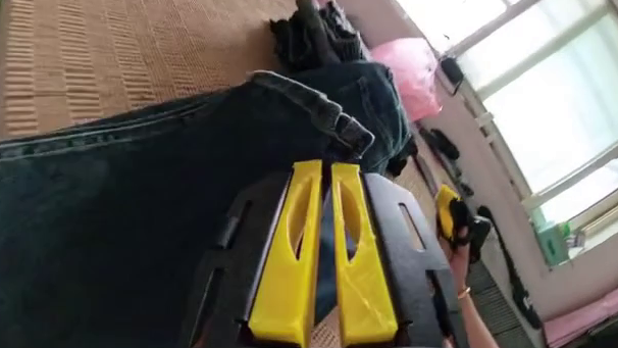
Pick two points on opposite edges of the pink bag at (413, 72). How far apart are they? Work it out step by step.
Real span ≈ 38.4 cm
Edge pixels: (393, 40), (438, 112)
Span in the image = √((438 - 393)² + (112 - 40)²) = 85 px
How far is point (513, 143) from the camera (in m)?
1.70
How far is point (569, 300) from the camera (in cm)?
154.2
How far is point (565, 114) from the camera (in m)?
1.52
